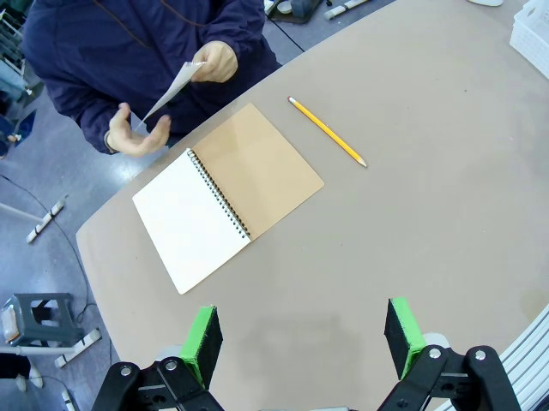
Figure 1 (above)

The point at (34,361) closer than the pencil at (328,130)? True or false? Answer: False.
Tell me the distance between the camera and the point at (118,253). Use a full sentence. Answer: The point at (118,253) appears at a camera distance of 518 millimetres.
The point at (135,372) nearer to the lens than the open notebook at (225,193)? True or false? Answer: True.
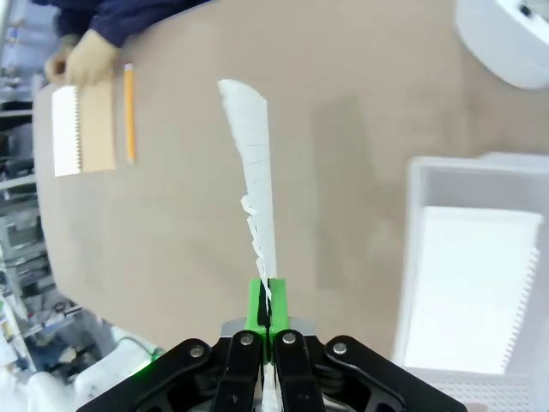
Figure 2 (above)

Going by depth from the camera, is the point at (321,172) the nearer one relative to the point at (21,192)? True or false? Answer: True.
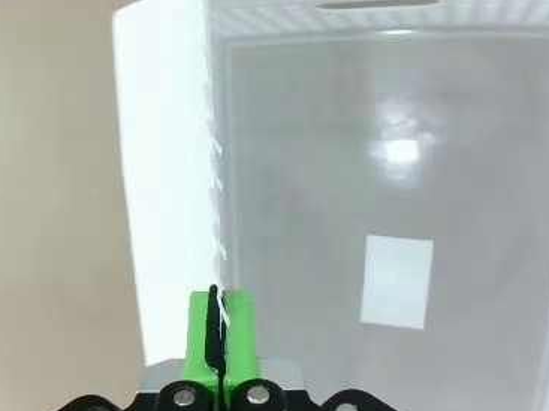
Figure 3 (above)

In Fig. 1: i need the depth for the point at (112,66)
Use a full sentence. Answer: Seen from the camera, the point at (112,66) lies at a depth of 478 millimetres.
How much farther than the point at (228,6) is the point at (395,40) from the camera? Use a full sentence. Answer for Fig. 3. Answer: Measured from the camera, the point at (395,40) sits behind the point at (228,6) by 44 millimetres.
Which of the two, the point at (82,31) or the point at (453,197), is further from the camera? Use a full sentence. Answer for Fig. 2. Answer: Comparing the point at (82,31) with the point at (453,197), the object at greater depth is the point at (82,31).
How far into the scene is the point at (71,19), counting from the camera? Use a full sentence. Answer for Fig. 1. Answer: The distance between the camera and the point at (71,19) comes out to 382 millimetres.
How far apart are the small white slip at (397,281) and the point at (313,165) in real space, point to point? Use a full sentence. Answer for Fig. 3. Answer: The distance of the small white slip at (397,281) from the point at (313,165) is about 78 millimetres.
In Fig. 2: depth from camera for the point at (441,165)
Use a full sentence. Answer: The camera depth at the point at (441,165) is 285 millimetres.
